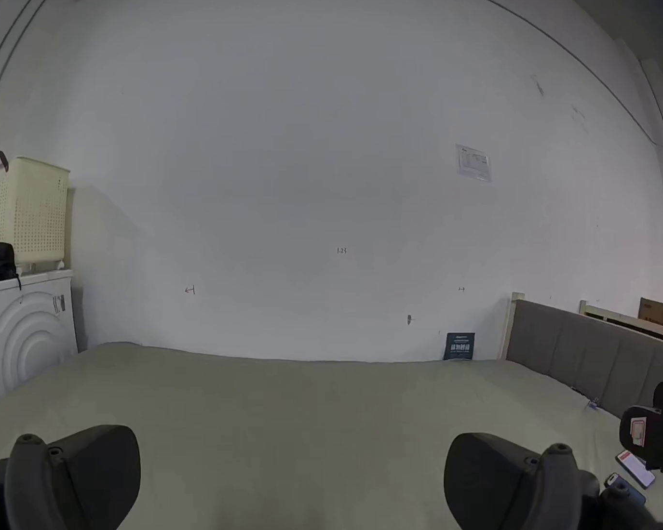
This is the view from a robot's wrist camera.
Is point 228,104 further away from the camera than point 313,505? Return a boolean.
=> true
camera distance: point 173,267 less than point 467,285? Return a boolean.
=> true
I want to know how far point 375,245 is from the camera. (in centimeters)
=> about 116.4 centimetres
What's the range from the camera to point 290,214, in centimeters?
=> about 110.5 centimetres
